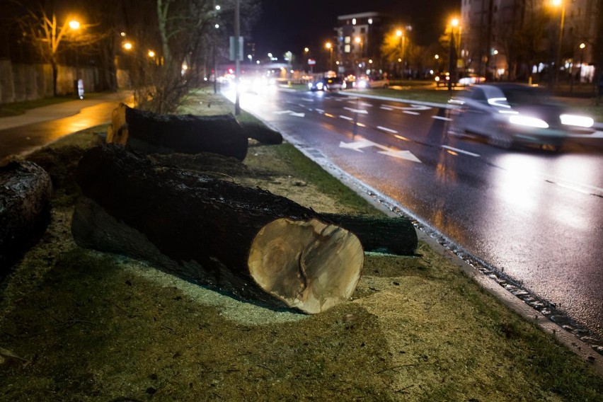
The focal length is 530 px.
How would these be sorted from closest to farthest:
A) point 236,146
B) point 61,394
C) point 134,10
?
point 61,394, point 236,146, point 134,10

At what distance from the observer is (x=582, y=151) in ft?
46.1

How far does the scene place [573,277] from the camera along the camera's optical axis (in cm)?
533

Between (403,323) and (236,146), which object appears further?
(236,146)

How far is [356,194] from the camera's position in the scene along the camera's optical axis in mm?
8383

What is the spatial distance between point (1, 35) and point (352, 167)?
24664 millimetres

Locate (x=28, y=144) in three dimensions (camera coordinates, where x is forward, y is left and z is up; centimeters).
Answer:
(1249, 643, 134)

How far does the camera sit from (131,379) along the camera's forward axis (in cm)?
316

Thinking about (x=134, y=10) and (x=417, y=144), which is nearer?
(x=417, y=144)

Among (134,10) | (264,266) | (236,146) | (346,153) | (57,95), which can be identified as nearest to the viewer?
(264,266)

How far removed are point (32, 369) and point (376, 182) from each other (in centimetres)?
753

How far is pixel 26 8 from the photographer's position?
32375mm

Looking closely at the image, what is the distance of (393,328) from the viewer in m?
3.86

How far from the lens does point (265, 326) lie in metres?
3.87

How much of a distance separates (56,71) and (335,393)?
1388 inches

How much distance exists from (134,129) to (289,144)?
5.71m

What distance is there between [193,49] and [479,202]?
19245 mm

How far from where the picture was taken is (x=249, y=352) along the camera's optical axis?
11.5 ft

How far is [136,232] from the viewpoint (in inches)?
175

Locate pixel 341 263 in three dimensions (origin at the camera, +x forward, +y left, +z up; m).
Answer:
(3.81, -0.29, -0.45)

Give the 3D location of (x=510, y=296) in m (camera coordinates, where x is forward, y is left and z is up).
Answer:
(4.75, -1.88, -0.86)

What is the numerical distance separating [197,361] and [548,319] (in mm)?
2851

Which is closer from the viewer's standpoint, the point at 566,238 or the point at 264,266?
the point at 264,266
